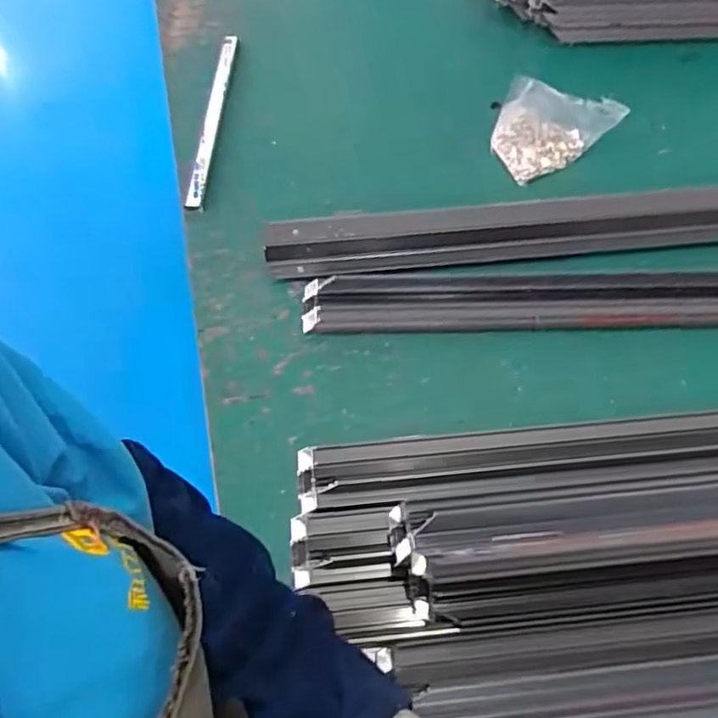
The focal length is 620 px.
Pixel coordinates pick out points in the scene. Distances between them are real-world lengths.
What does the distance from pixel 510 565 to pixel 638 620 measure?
0.447 ft

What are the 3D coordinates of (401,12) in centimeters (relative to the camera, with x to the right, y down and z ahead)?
(7.7, -63.5, 113.9)

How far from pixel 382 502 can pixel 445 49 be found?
0.815 metres

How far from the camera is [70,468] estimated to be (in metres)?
0.334

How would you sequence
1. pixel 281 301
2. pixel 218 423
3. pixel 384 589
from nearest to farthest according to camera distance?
pixel 384 589
pixel 218 423
pixel 281 301

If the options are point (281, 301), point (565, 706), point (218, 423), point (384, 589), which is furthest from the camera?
point (281, 301)

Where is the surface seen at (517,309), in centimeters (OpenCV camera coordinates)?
(20.8, -6.5, 81.7)

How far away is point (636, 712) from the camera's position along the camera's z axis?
0.572 meters

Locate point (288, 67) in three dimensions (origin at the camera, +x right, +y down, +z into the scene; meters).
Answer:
(-0.125, -0.512, 1.094)

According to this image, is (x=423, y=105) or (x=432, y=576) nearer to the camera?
(x=432, y=576)

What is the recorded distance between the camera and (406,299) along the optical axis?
0.820m

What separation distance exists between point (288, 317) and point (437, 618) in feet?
1.371

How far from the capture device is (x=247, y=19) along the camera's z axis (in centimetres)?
113.3

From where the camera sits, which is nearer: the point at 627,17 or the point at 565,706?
the point at 565,706

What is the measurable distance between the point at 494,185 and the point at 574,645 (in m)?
0.635

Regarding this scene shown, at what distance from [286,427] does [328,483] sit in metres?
0.095

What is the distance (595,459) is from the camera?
27.73 inches

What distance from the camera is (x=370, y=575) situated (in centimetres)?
64.9

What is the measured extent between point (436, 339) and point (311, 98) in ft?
1.675

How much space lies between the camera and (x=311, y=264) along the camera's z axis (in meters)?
0.846

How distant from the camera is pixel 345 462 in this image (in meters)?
0.708

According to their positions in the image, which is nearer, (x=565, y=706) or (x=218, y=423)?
(x=565, y=706)

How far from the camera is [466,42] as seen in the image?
1107mm
